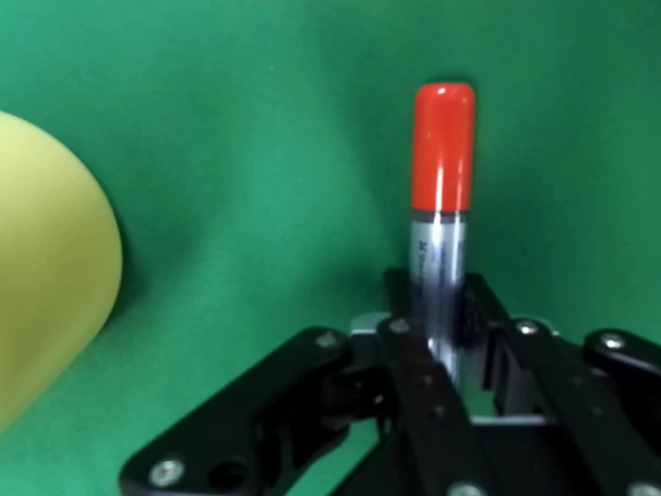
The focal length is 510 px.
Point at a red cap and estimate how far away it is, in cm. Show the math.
Position in the image: (444, 147)
Edges: (440, 210), (445, 83)
Size in pixels = sqrt((445 - 440)**2 + (210 - 83)**2) = 127 px
True size ~ 3.7 cm
Depth = focal length * true size / size in pixels = 510 * 3.7 / 127 = 14.9 cm
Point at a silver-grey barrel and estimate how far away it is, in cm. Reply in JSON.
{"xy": [437, 256], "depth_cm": 15.5}
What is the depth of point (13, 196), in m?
0.11
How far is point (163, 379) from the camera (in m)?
0.18
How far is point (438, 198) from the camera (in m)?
0.15
